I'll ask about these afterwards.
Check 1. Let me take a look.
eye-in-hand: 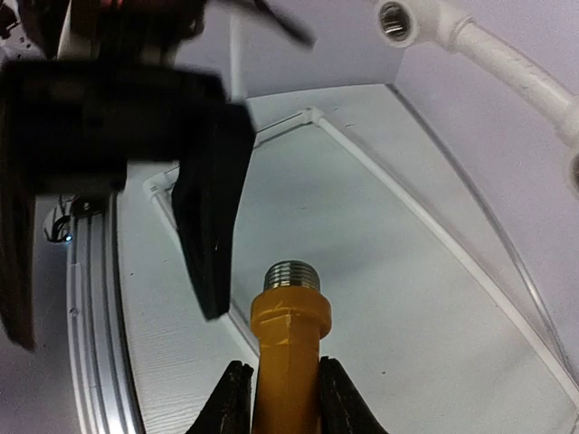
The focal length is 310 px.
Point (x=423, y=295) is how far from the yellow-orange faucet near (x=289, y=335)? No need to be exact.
0.45 m
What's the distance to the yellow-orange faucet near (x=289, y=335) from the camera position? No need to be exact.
I'd say 0.09 m.
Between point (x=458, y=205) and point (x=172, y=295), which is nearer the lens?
Point (x=172, y=295) is closer to the camera.
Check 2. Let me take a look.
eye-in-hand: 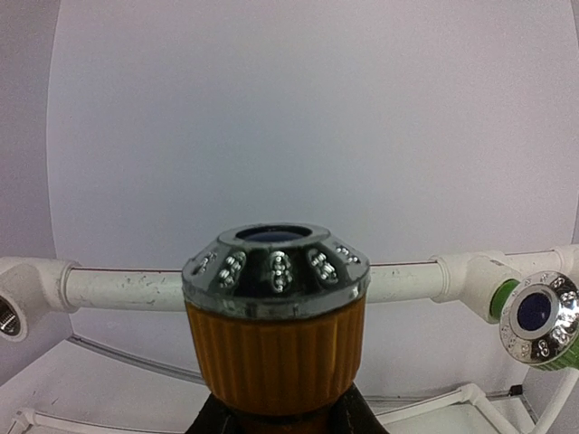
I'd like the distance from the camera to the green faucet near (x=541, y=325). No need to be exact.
The green faucet near (x=541, y=325) sits about 0.08 m away.
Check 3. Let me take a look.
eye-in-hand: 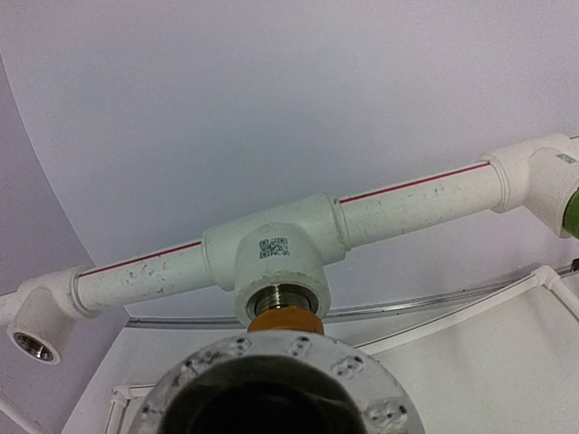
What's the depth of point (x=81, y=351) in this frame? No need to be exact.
Looks like 0.61 m.
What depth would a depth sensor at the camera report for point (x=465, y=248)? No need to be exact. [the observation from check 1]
The depth is 0.51 m.
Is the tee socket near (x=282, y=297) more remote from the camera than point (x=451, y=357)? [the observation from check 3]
no
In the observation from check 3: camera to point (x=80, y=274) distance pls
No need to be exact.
I'd say 0.15 m.
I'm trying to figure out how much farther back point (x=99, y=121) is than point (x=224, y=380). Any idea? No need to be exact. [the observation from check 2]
About 0.50 m further away.
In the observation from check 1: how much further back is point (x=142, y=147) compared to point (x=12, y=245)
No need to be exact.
Depth difference is 0.05 m.
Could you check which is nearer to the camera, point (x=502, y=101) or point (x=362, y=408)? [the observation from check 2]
Going with point (x=362, y=408).
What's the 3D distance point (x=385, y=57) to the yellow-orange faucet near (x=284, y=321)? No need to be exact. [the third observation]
I'd say 0.40 m.
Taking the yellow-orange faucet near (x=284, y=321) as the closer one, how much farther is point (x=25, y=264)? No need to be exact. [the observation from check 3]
About 0.41 m further away.
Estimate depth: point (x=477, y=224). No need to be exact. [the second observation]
Its depth is about 0.47 m.
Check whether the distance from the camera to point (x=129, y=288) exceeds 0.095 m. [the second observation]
yes
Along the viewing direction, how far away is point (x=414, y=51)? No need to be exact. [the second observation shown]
I'd say 0.43 m.
